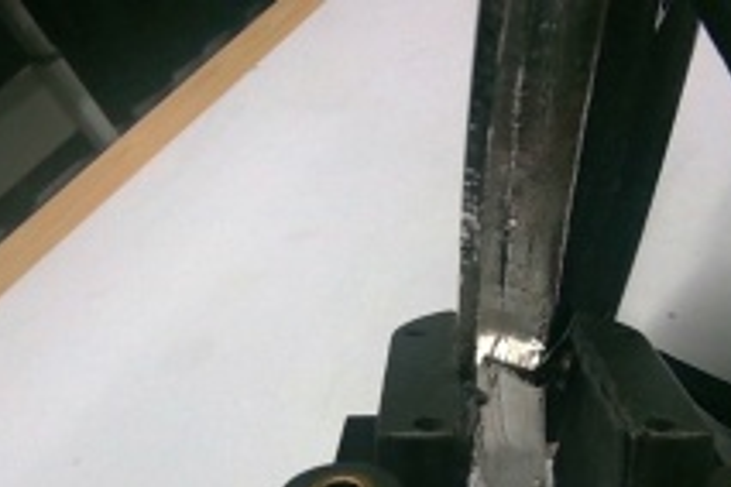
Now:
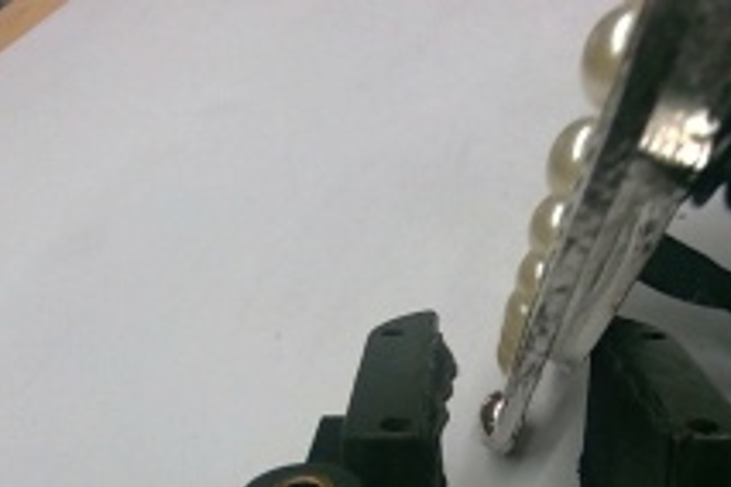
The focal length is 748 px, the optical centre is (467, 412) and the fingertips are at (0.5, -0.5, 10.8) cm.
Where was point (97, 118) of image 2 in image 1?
[198, 246]
